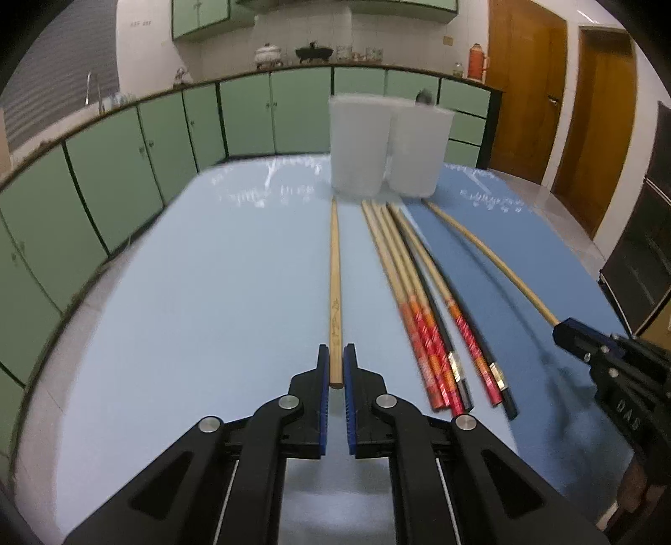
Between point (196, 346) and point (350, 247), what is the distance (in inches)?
6.14

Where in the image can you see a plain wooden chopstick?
(334, 268)

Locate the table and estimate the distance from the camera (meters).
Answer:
[209,294], 0.194 meters

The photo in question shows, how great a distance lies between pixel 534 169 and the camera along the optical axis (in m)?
1.85

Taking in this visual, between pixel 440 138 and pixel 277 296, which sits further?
pixel 440 138

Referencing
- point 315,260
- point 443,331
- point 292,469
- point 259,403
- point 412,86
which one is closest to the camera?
point 292,469

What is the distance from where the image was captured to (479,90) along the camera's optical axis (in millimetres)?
1166

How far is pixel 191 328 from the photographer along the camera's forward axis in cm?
17.0

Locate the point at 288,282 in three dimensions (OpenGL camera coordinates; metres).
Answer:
(-0.038, 0.002, -0.203)

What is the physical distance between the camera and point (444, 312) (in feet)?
0.60

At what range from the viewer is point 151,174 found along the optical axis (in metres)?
1.12

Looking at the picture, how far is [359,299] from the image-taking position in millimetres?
192

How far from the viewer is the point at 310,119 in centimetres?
161.1

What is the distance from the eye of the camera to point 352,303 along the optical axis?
0.19m

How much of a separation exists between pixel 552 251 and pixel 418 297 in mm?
235

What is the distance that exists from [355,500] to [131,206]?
5.210 feet

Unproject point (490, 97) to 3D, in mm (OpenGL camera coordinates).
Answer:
(1069, 1297, -1177)

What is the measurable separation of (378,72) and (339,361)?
6.152 ft

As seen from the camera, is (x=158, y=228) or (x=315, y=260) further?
(x=158, y=228)
